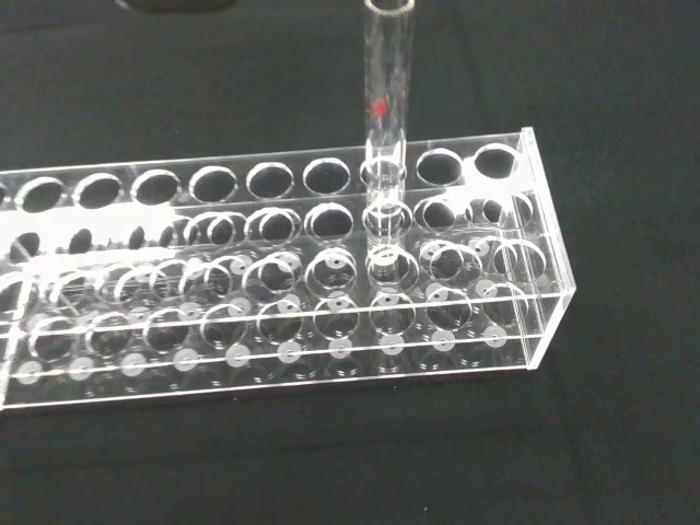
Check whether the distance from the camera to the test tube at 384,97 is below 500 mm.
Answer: yes
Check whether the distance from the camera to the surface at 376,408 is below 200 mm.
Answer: no
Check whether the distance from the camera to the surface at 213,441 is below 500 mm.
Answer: yes
